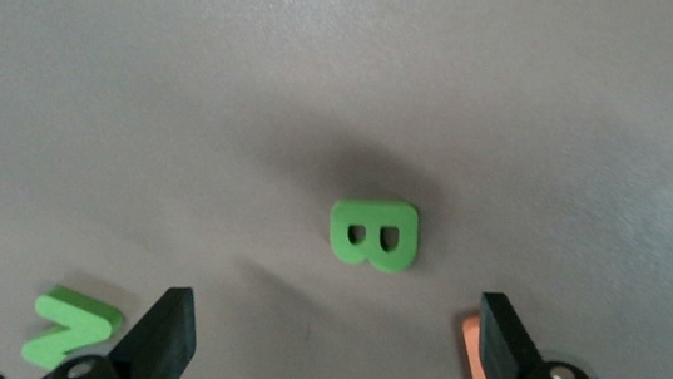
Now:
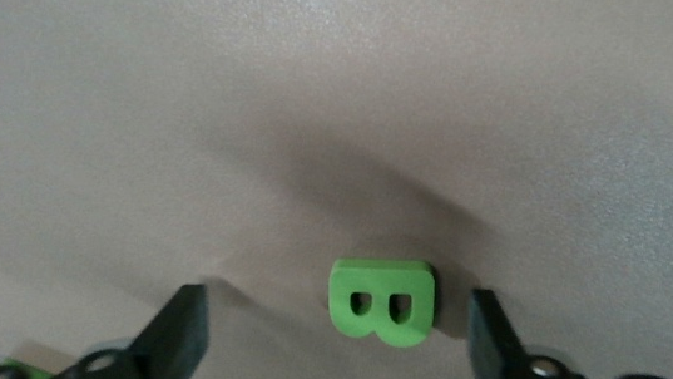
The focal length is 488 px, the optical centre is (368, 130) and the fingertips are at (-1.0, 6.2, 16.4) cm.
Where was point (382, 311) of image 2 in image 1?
[374, 241]
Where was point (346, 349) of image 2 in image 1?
[344, 274]
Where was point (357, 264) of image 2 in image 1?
[354, 202]
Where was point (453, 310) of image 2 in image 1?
[434, 242]
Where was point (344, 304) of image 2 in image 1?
[343, 235]
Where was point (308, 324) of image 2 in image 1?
[311, 254]
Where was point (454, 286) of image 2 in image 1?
[435, 224]
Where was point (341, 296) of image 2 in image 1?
[340, 228]
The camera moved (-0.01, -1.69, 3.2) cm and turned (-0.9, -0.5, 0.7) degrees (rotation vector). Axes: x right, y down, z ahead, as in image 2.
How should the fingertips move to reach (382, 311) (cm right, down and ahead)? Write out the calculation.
In image 1: (374, 241)
Lens distortion: small
With the camera's turn undone = (374, 241) rotated by (0.9, 0.5, -0.7) degrees = (380, 233)
Shift in y = 233 - 311 = -78 px
Pixels from centre = 233 - 130 = 103 px
Depth = (focal length × move down - pixels from centre × move ahead) / shift = (488 × (-1.69) - 103 × 3.2) / (-78) = (-824.72 - 329.6) / (-78) = -1154.32 / (-78) = 14.8 cm
Right of the camera = (x - centre x) × depth / focal length = (382 - 368) × 14.8 / 488 = 0.4 cm
Down from the camera = (y - centre y) × depth / focal length = (311 - 130) × 14.8 / 488 = 5.5 cm
From the fingertips = (right, down, depth) - fingertips = (0.4, 5.5, 14.8) - (-1.0, 6.2, 16.4) = (1.4, -0.7, -1.6) cm
If I closed now, would that point be between the fingertips? yes
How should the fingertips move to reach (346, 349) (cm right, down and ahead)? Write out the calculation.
In image 1: (344, 274)
Lens distortion: small
With the camera's turn undone = (344, 274) rotated by (0.9, 0.5, -0.7) degrees = (350, 266)
Shift in y = 266 - 349 = -83 px
Pixels from centre = 266 - 130 = 136 px
Depth = (focal length × move down - pixels from centre × move ahead) / shift = (488 × (-1.69) - 136 × 3.2) / (-83) = (-824.72 - 435.2) / (-83) = -1259.92 / (-83) = 15.2 cm
Right of the camera = (x - centre x) × depth / focal length = (346 - 368) × 15.2 / 488 = -0.7 cm
Down from the camera = (y - centre y) × depth / focal length = (349 - 130) × 15.2 / 488 = 6.8 cm
From the fingertips = (right, down, depth) - fingertips = (-0.7, 6.8, 15.2) - (-1.0, 6.2, 16.4) = (0.3, 0.6, -1.2) cm
If I closed now, would that point be between the fingertips? yes
